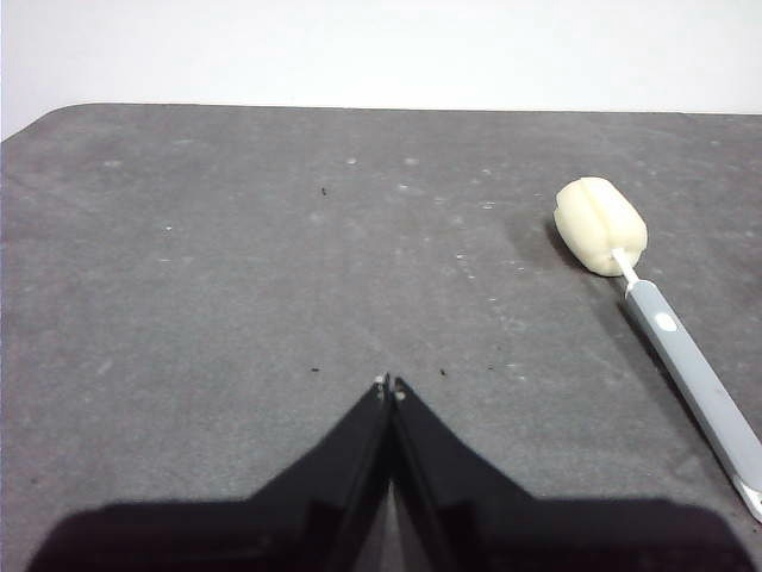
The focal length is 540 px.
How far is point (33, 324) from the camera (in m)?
0.331
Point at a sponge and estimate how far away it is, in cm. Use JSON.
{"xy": [597, 221], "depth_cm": 39.1}
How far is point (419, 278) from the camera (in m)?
0.392
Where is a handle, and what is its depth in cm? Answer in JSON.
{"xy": [736, 446], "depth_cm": 26.0}
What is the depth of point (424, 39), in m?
0.690
